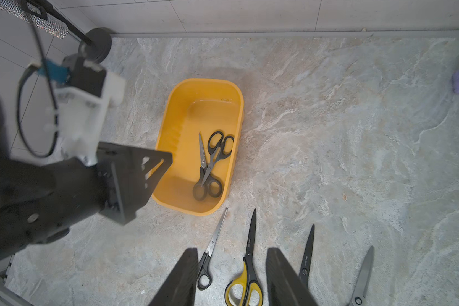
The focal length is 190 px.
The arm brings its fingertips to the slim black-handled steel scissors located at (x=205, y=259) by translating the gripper 0.05 metres left, 0.27 metres down and 0.18 metres forward.
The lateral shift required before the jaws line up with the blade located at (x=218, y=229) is 0.03 metres left.
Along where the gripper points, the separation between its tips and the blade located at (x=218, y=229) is 0.21 metres.
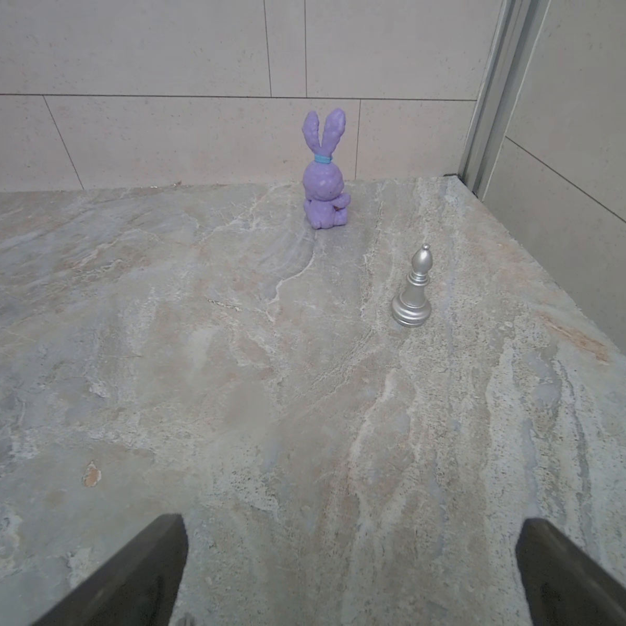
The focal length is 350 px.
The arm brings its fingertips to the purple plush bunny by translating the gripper 0.03 metres left, 0.04 metres up and 0.27 metres forward.
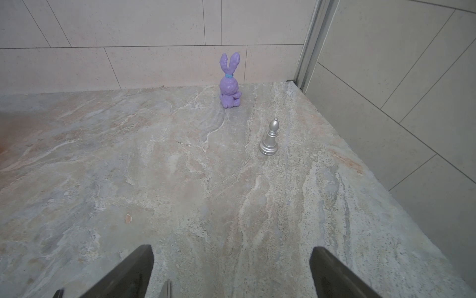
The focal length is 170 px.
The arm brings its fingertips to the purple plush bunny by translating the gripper 0.00 metres left, 0.04 metres up and 0.28 metres forward.
